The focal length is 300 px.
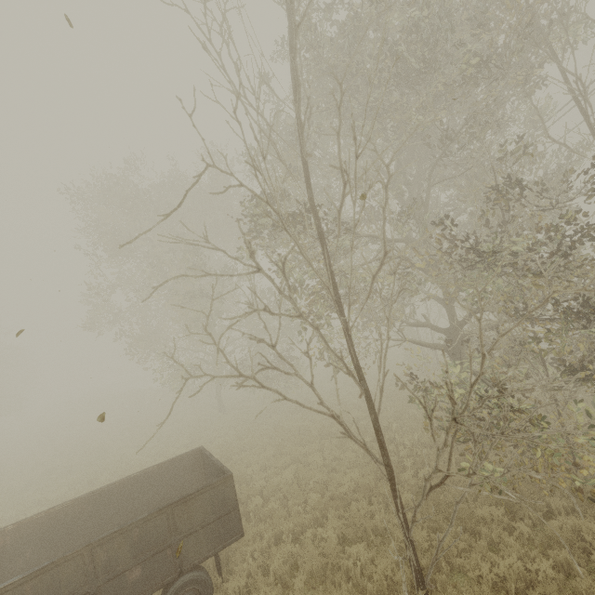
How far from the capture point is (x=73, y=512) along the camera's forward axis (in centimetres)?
754

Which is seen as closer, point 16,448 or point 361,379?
point 361,379

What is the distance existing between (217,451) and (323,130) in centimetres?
1502

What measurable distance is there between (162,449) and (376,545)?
537 inches

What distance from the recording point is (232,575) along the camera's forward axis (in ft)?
22.5

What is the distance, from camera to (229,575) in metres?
7.10

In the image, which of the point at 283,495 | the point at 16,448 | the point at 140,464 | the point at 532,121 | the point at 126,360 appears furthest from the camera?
the point at 126,360

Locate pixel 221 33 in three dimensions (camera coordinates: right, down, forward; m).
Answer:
(-1.66, -5.79, 6.51)

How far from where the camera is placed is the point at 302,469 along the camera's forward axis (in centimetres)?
1048

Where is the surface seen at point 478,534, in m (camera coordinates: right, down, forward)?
(4.22, 5.52, 6.95)

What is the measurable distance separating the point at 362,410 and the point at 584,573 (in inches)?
402

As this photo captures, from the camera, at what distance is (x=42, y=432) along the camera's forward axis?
2839 cm

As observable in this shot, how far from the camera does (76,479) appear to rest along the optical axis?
1455cm

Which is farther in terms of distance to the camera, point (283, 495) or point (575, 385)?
point (283, 495)

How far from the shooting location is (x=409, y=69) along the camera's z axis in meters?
7.77

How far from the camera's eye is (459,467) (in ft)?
30.8

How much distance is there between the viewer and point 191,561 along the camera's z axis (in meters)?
6.42

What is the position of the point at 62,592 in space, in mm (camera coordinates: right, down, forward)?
(-4183, 5259, 5301)

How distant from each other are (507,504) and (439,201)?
12118 mm

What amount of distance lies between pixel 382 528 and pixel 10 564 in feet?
28.8

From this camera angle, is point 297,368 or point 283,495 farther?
point 297,368

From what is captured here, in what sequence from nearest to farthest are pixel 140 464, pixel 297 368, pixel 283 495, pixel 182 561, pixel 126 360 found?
1. pixel 182 561
2. pixel 283 495
3. pixel 140 464
4. pixel 297 368
5. pixel 126 360

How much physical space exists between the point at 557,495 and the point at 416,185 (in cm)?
1094
